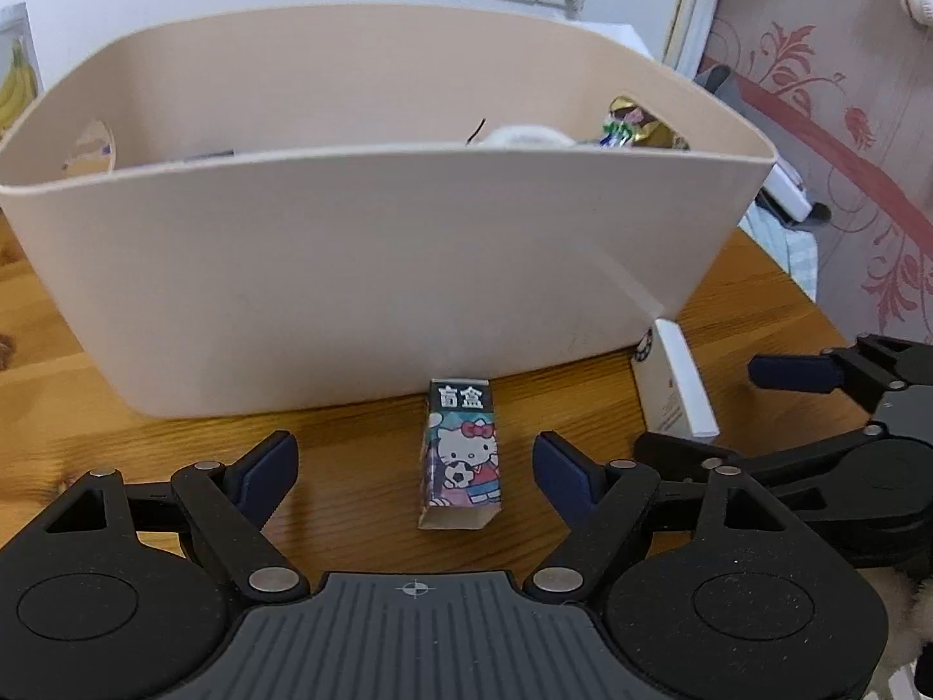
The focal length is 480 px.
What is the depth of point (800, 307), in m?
0.273
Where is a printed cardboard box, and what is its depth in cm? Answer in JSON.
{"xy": [460, 457], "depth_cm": 15.4}
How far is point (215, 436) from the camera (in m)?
0.175
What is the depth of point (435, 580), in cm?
6.1
